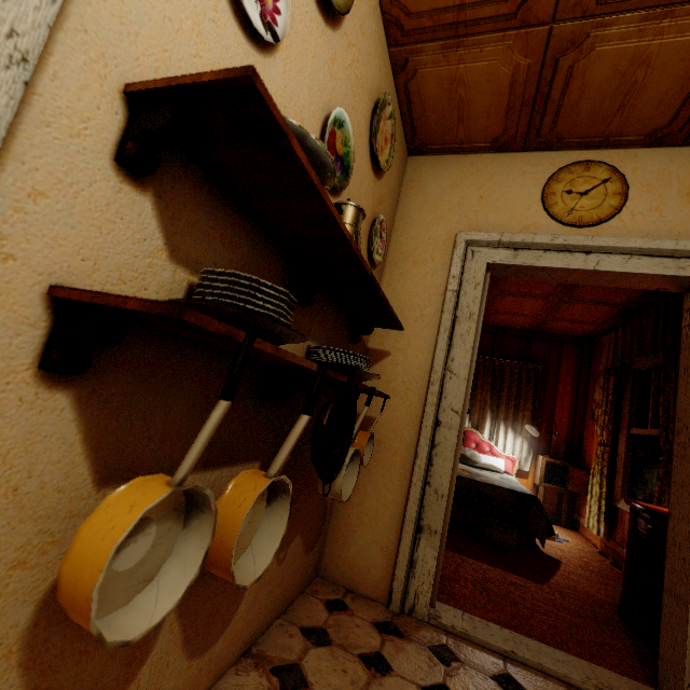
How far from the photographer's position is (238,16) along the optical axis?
86 cm

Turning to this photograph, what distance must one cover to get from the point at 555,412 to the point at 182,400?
20.1 feet

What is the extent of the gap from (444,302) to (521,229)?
672 mm

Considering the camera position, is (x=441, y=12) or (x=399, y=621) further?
(x=399, y=621)

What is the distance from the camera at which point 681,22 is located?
57.5 inches

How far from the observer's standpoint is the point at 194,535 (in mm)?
707

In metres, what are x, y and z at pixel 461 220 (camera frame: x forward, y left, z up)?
(2.32, -0.79, 0.84)

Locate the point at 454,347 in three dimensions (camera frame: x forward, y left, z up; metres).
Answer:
(2.15, -0.68, -0.02)

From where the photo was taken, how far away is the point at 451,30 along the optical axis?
1.69 m

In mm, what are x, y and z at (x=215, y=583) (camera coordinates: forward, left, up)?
(1137, 428, -787)

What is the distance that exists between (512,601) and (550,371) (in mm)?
4272

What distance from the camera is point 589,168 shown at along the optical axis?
2135mm

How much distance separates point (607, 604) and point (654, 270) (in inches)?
100

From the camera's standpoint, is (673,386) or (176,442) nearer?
(176,442)

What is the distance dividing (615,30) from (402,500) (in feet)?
8.33

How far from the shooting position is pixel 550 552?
11.9 ft

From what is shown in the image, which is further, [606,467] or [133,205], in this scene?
[606,467]

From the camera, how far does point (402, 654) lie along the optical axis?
1590 millimetres

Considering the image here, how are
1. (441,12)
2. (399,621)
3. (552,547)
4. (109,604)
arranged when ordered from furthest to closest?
1. (552,547)
2. (399,621)
3. (441,12)
4. (109,604)

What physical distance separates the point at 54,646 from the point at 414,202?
263 centimetres

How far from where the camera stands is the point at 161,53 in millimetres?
688

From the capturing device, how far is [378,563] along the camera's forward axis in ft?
6.63

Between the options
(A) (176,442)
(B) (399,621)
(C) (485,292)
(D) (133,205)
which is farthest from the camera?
(C) (485,292)
